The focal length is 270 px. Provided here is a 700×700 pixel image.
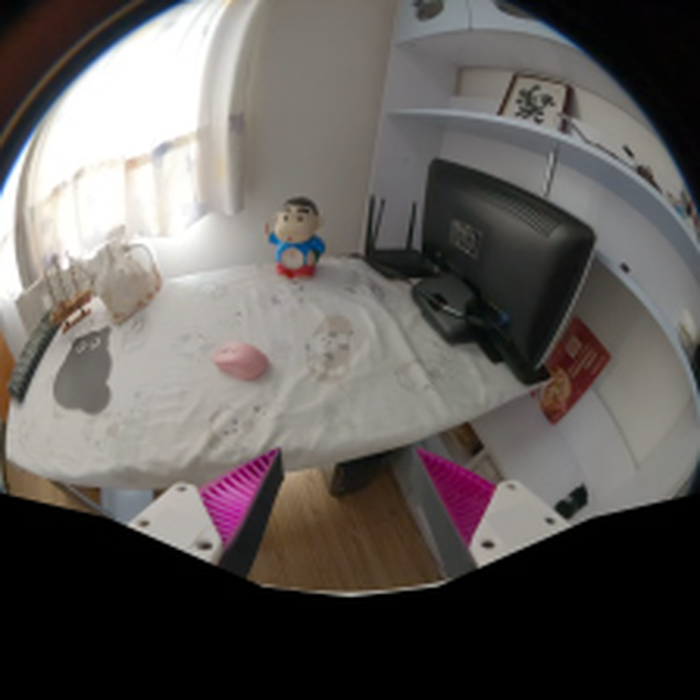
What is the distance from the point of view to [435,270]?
0.782 m

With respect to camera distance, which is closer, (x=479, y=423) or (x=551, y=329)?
(x=551, y=329)

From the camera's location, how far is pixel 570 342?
0.585m

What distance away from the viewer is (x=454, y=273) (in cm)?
64.6

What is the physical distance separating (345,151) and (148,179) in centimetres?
69.7

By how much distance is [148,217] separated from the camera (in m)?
0.626

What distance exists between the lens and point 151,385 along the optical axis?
415mm

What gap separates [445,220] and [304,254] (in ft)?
1.217

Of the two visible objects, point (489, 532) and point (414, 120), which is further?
point (414, 120)

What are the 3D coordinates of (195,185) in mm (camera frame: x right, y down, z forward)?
(-512, -538, 669)

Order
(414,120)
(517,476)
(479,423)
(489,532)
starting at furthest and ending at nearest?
(414,120), (479,423), (517,476), (489,532)

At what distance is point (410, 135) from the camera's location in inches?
30.66

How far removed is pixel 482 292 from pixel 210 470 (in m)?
0.638

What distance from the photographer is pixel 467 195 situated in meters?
0.489

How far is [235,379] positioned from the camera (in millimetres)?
466

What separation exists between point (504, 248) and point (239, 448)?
23.16 inches

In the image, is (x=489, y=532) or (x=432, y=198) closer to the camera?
(x=489, y=532)

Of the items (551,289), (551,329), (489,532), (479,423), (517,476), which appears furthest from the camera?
(479,423)

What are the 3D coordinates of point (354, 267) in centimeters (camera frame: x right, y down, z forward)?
(1.3, -25.6, 83.4)

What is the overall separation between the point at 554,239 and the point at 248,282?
2.367 ft

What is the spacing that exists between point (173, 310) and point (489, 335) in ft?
2.592

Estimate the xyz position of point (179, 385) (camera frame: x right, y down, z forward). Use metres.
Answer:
(-0.315, 0.068, 0.431)

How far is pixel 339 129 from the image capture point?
73.2 cm
